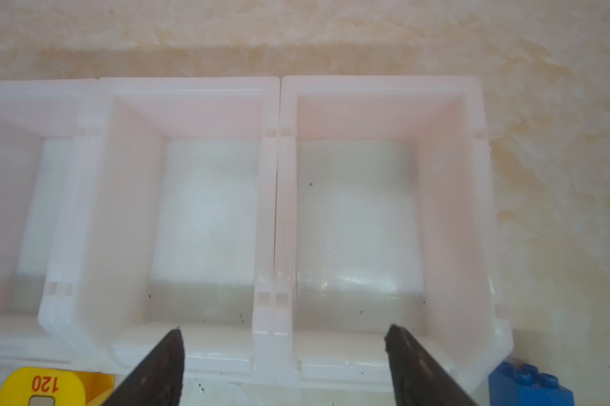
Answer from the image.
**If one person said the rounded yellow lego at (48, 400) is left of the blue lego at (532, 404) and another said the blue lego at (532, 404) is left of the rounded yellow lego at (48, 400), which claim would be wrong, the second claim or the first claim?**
the second claim

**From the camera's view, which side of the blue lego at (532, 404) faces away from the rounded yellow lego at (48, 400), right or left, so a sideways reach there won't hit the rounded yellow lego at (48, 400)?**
right

